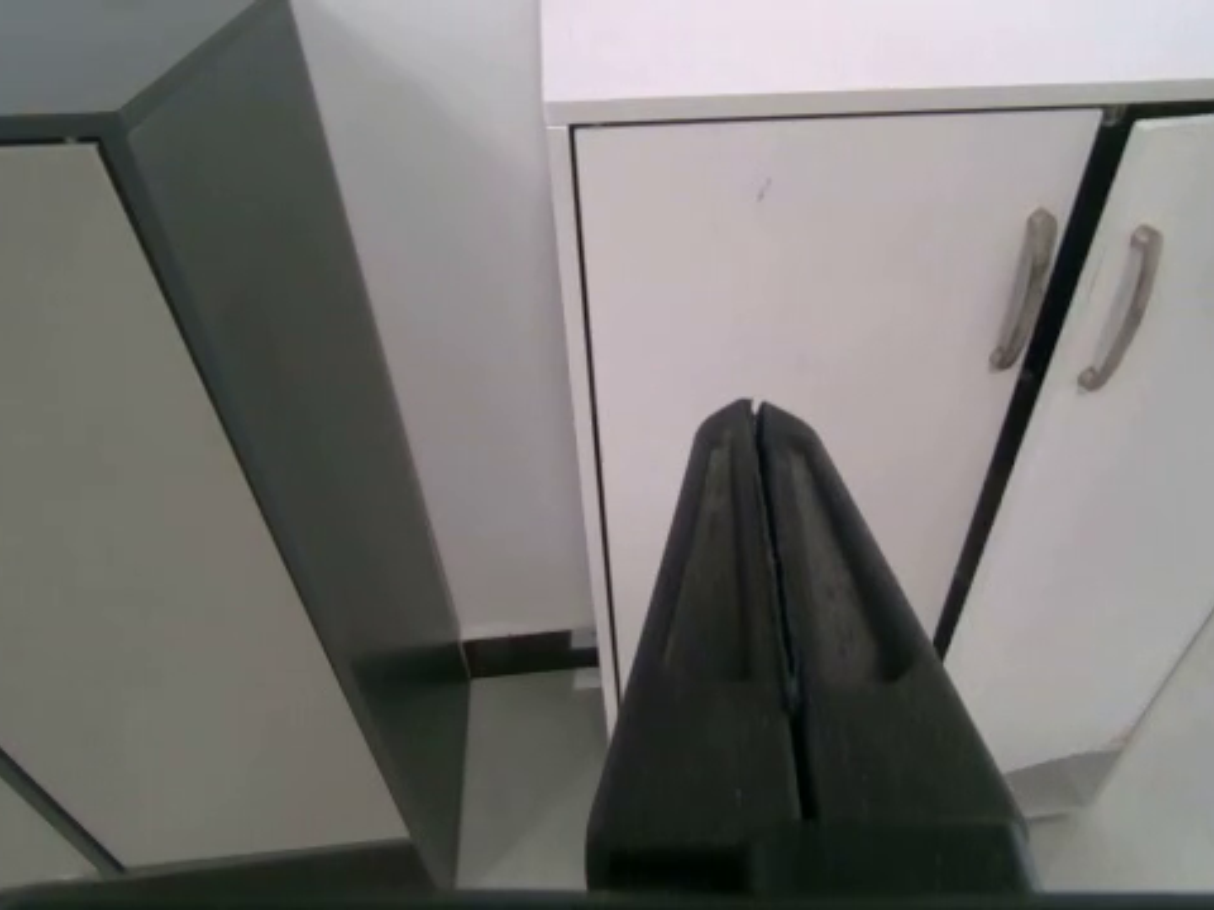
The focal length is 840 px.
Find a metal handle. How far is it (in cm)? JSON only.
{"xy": [1040, 223], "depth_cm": 39.5}
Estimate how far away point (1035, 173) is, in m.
0.38
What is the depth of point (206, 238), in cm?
38.6
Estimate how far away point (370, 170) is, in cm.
60.7
